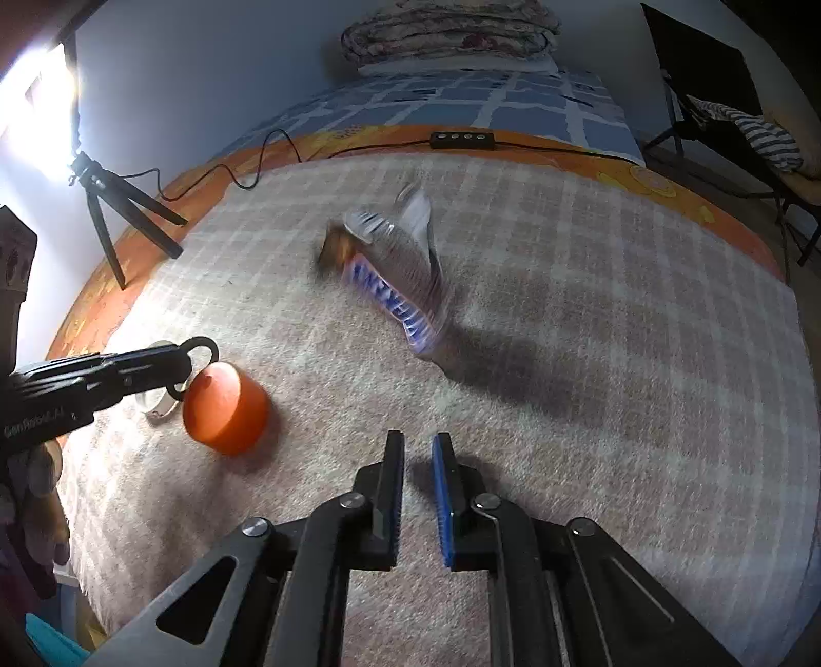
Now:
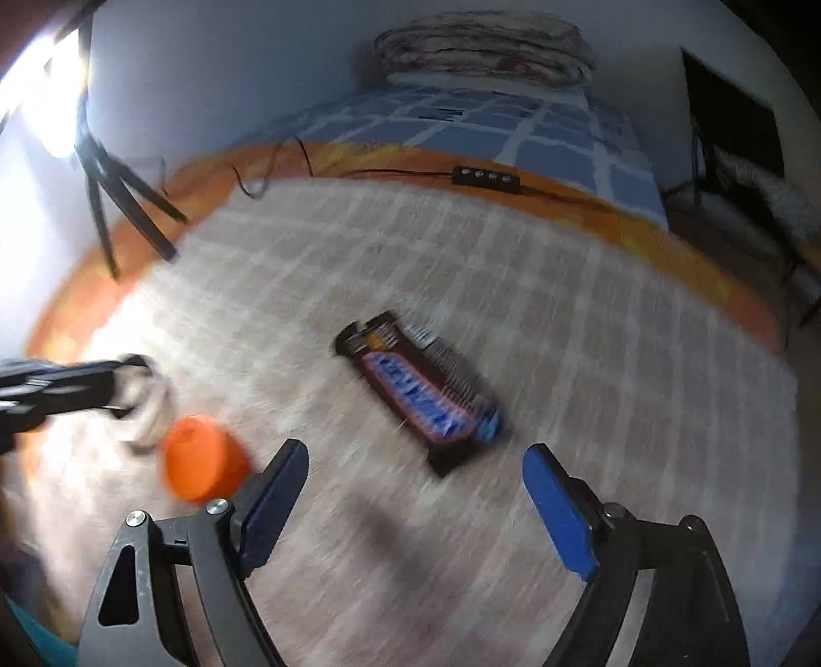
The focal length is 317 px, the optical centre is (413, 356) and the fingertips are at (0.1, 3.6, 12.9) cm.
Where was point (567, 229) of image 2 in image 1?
[543, 169]
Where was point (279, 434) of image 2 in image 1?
[295, 370]
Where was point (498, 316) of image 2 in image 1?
[485, 245]
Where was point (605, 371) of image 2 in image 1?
[594, 281]
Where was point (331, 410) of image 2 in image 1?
[340, 341]
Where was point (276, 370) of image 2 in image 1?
[286, 318]
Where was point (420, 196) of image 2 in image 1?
[402, 160]
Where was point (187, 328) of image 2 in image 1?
[198, 304]
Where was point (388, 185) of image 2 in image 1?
[372, 157]
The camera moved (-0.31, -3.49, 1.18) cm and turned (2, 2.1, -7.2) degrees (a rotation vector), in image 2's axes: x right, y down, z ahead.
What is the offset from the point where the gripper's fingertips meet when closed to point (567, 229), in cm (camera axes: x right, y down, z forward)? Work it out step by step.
Same point in image 1: (543, 169)
Lens distortion: too large to triangulate
Depth ≈ 21.6 cm
Right of the camera ≈ 12.3 cm
Down from the camera ≈ -10.1 cm
From the fingertips = (right, down, depth) − fingertips = (12.3, -10.1, 21.6) − (0.1, 3.6, 12.9) = (12.2, -13.7, 8.7) cm
Between the fingers? no
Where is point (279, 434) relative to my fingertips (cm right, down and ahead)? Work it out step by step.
Same point in image 1: (295, 370)
Lens distortion: too large to triangulate
Depth ≈ 14.8 cm
Right of the camera ≈ -6.8 cm
Down from the camera ≈ 4.0 cm
From the fingertips = (right, down, depth) − fingertips = (-6.8, 4.0, 14.8) − (0.1, 3.6, 12.9) = (-6.9, 0.4, 1.9) cm
Between the fingers? no
